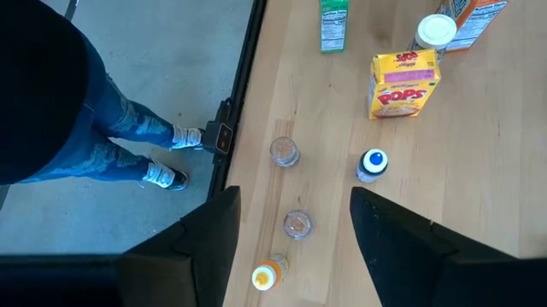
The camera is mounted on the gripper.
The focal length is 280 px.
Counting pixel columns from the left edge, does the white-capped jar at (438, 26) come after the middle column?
Yes.
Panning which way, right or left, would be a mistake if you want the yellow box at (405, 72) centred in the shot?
Left.
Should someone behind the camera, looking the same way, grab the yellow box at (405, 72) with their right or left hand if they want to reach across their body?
Left.
